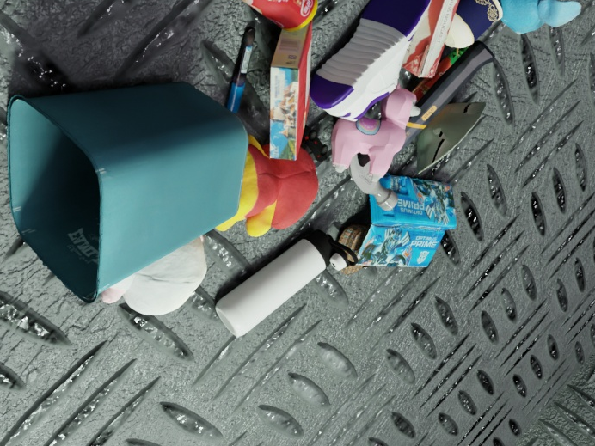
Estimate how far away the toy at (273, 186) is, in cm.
111.3
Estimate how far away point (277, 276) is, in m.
1.266
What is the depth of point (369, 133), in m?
1.208
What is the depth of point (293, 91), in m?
1.043
